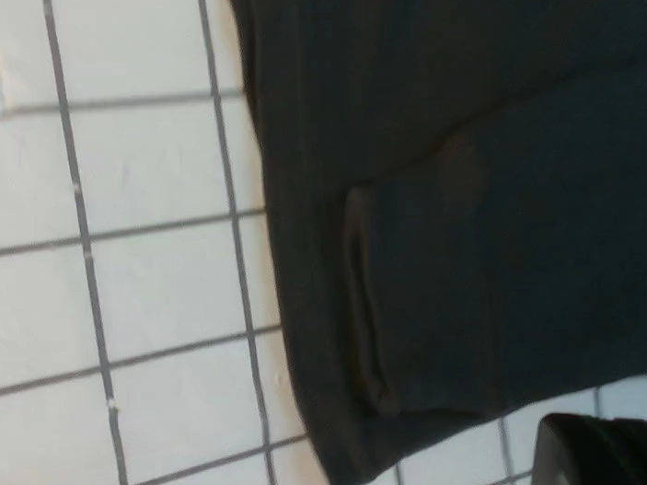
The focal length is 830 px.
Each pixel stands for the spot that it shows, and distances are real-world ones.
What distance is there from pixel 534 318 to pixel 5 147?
0.730 ft

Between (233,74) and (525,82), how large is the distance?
13.9 cm

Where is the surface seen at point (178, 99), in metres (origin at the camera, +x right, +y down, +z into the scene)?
(-0.052, -0.051, 0.294)

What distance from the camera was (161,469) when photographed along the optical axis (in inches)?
10.96

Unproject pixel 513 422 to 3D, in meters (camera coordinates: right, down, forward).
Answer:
(0.079, 0.076, 0.350)

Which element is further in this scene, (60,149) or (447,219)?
(447,219)

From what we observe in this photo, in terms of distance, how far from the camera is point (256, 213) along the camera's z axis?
304 mm

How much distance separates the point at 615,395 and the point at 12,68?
0.286 meters

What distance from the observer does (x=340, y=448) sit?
0.310m

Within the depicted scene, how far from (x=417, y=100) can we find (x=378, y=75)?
0.065 ft

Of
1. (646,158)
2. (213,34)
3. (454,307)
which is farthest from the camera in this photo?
(646,158)

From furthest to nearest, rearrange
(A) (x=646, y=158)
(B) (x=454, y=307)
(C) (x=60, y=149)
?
(A) (x=646, y=158), (B) (x=454, y=307), (C) (x=60, y=149)

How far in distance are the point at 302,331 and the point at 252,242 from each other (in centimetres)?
3.8

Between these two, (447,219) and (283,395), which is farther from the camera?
(447,219)

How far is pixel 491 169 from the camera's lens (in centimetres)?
35.4

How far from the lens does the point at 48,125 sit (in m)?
0.272

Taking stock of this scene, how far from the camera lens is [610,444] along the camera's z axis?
106 millimetres

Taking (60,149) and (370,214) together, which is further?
(370,214)

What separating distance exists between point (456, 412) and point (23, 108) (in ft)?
0.656

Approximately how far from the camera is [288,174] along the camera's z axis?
0.307 metres

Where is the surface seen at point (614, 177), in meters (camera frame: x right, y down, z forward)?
(0.134, -0.030, 0.391)

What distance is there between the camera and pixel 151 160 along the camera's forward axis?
28.7 cm

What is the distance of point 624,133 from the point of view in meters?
0.397
